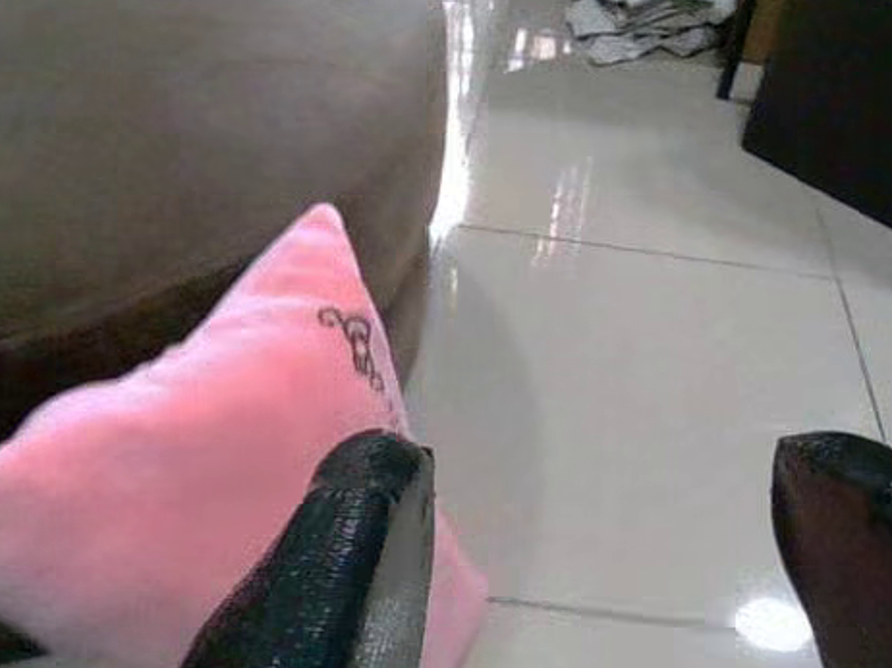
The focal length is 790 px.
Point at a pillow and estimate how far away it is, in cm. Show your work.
Pixel: (184, 487)
Edge pixels: (0, 618), (388, 354)
Apparent size = √((388 - 0)² + (618 - 354)²) = 469 px
True size ≈ 23.2 cm
Distance from the camera = focal length · true size / apparent size = 790 · 23.2 / 469 = 39.1 cm
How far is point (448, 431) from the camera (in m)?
0.81
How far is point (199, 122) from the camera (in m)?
0.46
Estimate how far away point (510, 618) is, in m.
0.69
